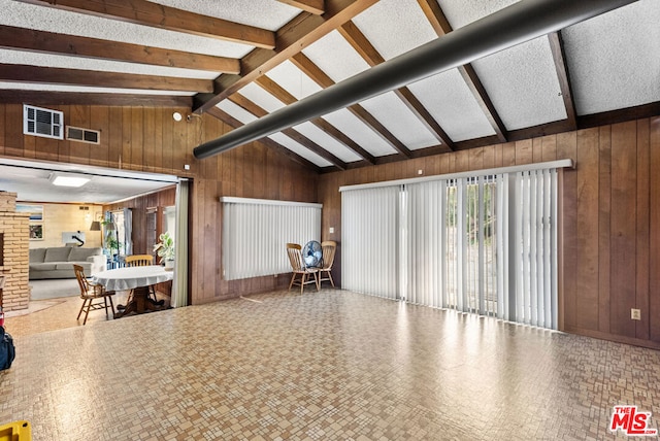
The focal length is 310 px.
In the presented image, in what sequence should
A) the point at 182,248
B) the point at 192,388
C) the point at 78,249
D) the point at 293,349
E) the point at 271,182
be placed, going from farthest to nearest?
1. the point at 78,249
2. the point at 271,182
3. the point at 182,248
4. the point at 293,349
5. the point at 192,388

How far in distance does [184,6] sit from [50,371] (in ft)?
10.9

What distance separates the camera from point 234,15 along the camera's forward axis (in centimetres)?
277

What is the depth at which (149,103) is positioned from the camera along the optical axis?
177 inches

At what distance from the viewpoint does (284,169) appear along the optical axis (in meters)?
6.35

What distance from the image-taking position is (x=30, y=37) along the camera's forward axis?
2.53 metres

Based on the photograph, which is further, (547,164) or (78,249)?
(78,249)

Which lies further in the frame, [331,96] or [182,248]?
[182,248]

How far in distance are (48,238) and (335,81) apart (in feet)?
35.3

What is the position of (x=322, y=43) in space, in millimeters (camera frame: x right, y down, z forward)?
(-80, -1840, 3258)

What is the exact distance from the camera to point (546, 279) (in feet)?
12.7

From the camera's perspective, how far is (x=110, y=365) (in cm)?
286

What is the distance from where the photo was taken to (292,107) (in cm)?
322

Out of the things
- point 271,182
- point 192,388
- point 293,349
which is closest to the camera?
point 192,388

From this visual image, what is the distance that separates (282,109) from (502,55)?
223cm

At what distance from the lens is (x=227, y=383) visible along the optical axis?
2.56m

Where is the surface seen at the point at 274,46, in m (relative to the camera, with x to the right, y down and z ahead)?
(-0.54, -1.72, 3.09)

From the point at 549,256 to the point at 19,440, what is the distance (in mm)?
4675

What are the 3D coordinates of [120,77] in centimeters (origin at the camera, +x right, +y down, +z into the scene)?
(-235, -160, 350)

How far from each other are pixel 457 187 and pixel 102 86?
4.66m

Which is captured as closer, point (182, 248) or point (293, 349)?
point (293, 349)

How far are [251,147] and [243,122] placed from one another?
21.7 inches

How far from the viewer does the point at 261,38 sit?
3.00m
